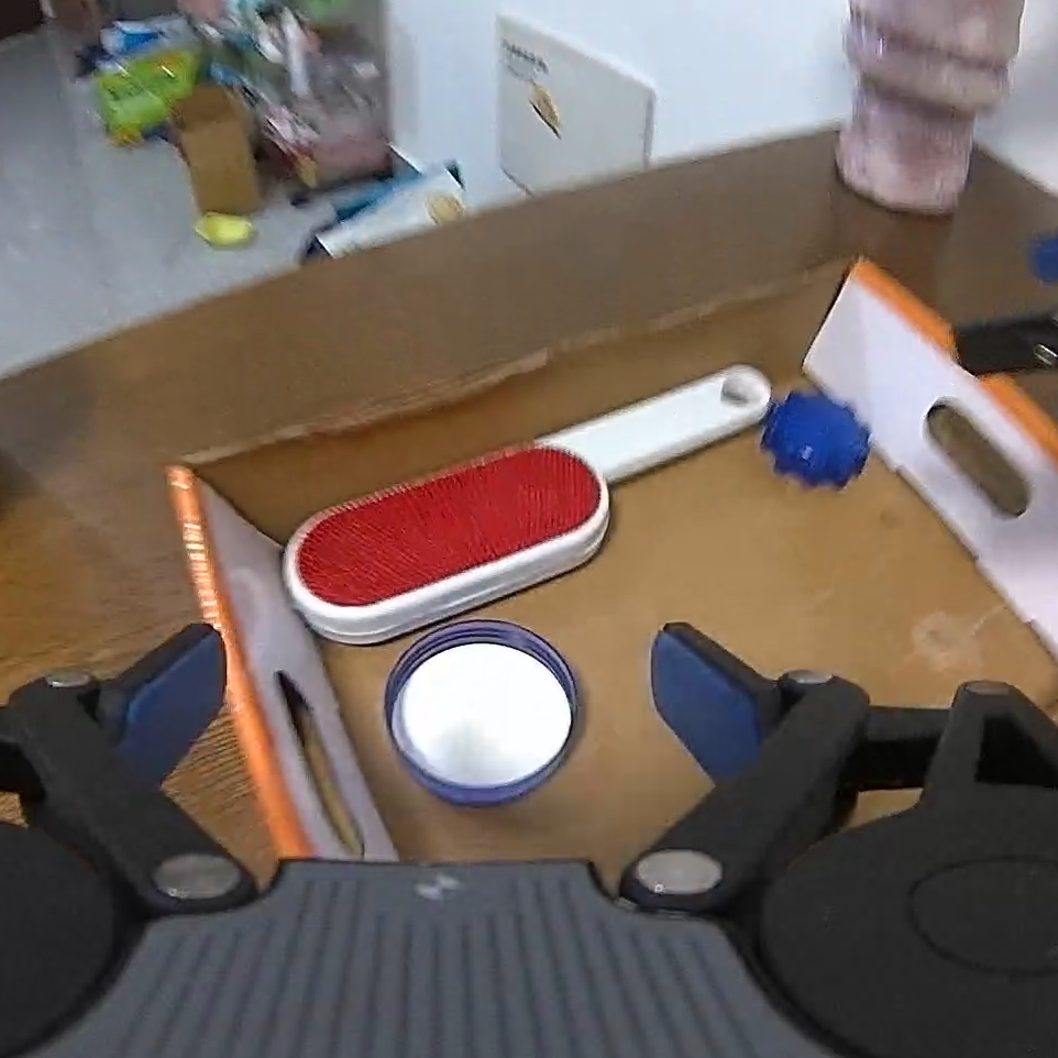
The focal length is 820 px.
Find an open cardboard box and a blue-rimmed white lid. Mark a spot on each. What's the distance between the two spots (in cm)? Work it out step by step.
Open cardboard box: at (831, 570), depth ≈ 31.6 cm
Blue-rimmed white lid: at (482, 724), depth ≈ 27.4 cm
Offset across the image ≈ 15.7 cm
Depth offset = 31.6 - 27.4 = 4.2 cm
Straight-line distance = √(offset across the image² + depth offset²) = √(15.7² + 4.2²) = 16.3 cm
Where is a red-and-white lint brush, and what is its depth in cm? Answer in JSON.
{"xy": [458, 542], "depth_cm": 30.2}
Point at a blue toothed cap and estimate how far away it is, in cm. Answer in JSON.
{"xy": [817, 438], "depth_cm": 34.7}
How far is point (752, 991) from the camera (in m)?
0.044
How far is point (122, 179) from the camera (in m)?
2.203
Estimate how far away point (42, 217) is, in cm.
209.6
